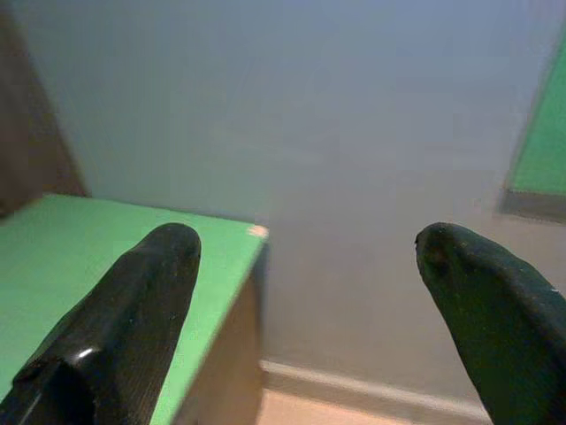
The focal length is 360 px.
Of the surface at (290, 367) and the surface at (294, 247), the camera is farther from the surface at (290, 367).
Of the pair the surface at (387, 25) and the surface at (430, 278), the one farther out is the surface at (387, 25).
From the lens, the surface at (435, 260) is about 9cm away.
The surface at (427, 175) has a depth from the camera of 48cm.
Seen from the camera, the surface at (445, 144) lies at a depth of 45cm.
